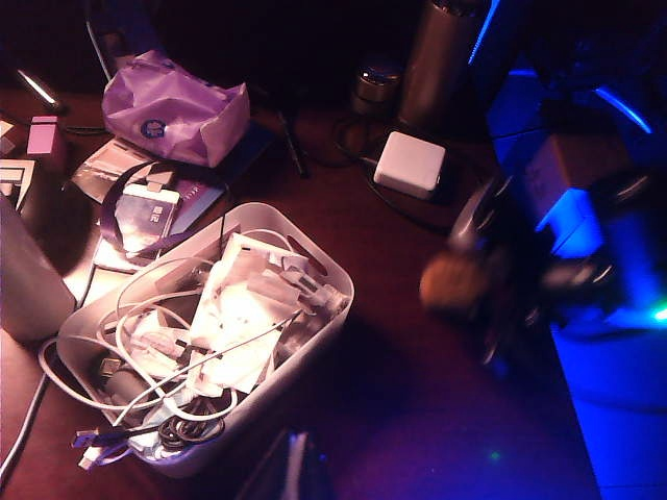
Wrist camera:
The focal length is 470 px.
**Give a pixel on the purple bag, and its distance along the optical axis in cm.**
(171, 103), 51.9 cm

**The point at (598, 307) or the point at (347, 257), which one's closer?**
The point at (598, 307) is nearer the lens.

